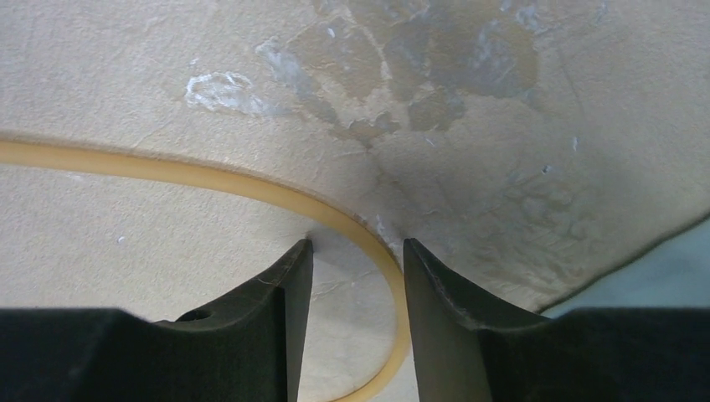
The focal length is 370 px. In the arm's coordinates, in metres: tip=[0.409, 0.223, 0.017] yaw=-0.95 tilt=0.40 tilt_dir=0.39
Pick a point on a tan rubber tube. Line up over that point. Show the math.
Tan rubber tube: at (63, 158)
Going straight down, the gripper lands at: (357, 241)
Gap right in the image ~ -0.102 m
Gap up in the image ~ 0.040 m
Image right, in the arm's axes = (cos(yaw), sin(yaw)) = (cos(-0.95), sin(-0.95)) = (0.582, -0.813)
Image up, in the arm's axes = (-sin(yaw), cos(yaw)) = (0.813, 0.582)
Move = gap right * image right + gap up * image up = -0.102 * (0.582, -0.813) + 0.040 * (0.813, 0.582) = (-0.027, 0.106) m
New position = tip + move = (0.409, 0.223) + (-0.027, 0.106) = (0.382, 0.329) m
Length of the move = sqrt((-0.027)**2 + 0.106**2) = 0.109 m
Lined up before moving (within 0.02 m)? 0.109 >= 0.02, so no
